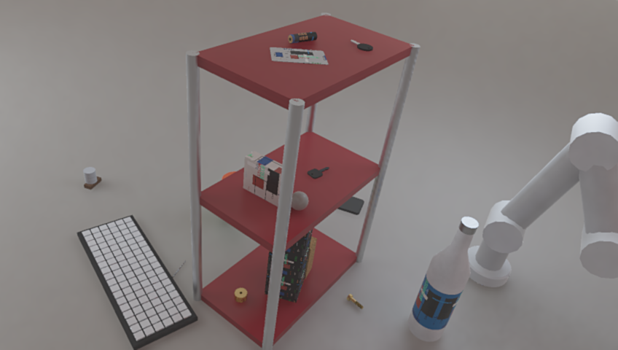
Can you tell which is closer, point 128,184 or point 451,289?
point 451,289

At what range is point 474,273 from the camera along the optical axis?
1.124 m

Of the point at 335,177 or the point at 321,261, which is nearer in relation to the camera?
the point at 335,177

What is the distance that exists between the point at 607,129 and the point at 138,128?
1.273 meters

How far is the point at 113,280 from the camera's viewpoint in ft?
3.232

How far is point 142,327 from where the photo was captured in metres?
0.904

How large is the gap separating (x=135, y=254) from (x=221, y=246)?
195mm

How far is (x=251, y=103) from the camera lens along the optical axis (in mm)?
1737

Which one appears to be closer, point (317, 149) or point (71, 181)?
point (317, 149)

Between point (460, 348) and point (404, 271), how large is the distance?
221 millimetres

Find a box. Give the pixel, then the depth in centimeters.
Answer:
(262, 176), 82.2 centimeters

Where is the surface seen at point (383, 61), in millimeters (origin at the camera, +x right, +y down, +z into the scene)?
(121, -183, 756)

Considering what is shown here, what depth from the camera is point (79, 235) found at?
3.545 feet

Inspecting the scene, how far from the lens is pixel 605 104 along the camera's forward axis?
7.071 ft

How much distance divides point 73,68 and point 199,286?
123.4 cm

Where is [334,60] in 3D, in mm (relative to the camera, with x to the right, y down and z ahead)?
(39, -177, 725)

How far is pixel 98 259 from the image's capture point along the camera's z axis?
1024mm

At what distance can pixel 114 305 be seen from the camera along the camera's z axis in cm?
93.8

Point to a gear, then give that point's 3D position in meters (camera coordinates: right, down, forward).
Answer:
(240, 294), at (-0.142, 0.250, 0.976)
